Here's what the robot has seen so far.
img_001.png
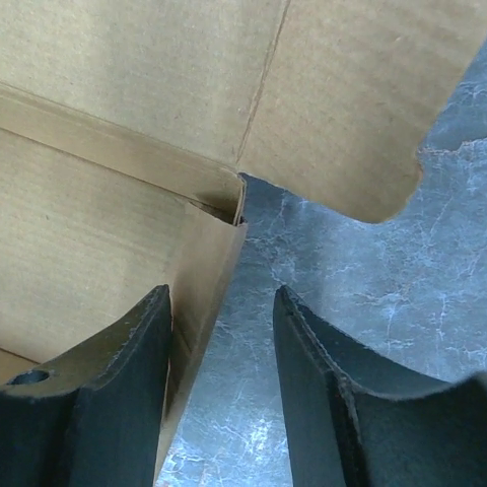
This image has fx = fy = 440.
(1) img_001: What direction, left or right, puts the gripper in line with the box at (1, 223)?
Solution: left
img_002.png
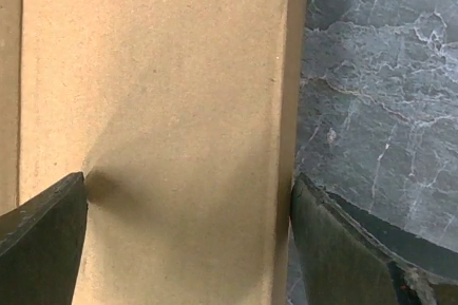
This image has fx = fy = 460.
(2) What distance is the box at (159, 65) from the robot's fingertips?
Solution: around 3.9 centimetres
